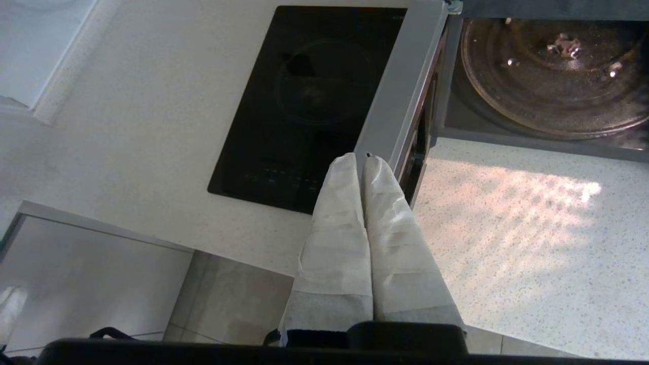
Q1. Tell which is farther away: the point at (181,26) or the point at (180,292).
A1. The point at (180,292), I'd say.

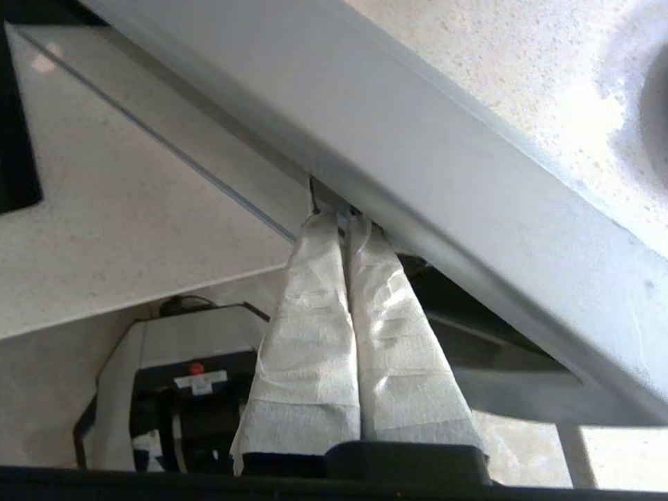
Q2. Tell which is farther away: the point at (74,337) or the point at (65,88).
A2. The point at (74,337), I'd say.

